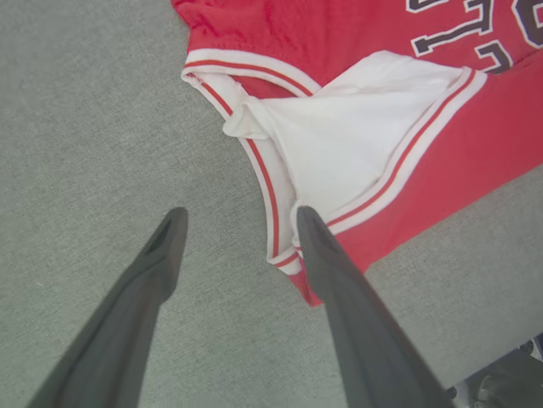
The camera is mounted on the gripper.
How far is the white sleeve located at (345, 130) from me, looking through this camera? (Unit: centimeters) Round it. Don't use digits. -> Eighteen centimetres.
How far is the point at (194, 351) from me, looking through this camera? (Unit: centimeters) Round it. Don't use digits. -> Twenty centimetres.
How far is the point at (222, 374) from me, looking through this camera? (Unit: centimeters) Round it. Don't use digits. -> Twenty centimetres.
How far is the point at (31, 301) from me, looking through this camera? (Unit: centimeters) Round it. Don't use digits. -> Nineteen centimetres.
